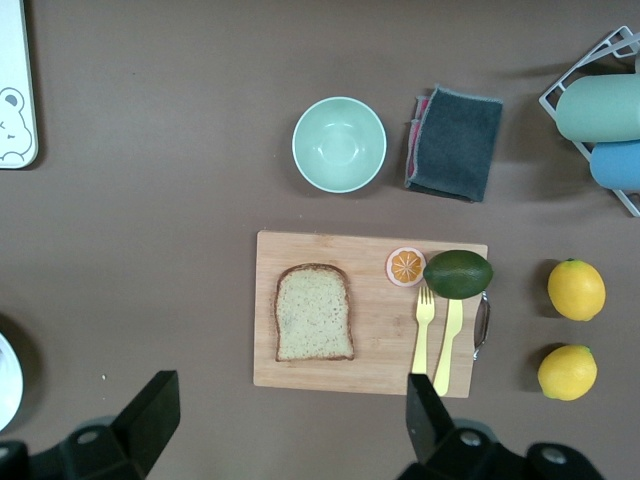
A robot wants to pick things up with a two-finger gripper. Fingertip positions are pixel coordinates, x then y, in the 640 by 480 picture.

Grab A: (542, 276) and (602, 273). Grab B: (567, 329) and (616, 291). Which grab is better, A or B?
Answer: A

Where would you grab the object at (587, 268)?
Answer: [[567, 320], [591, 262]]

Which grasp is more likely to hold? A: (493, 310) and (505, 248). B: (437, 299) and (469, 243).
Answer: B

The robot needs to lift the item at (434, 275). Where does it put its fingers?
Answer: [[454, 242], [457, 301]]

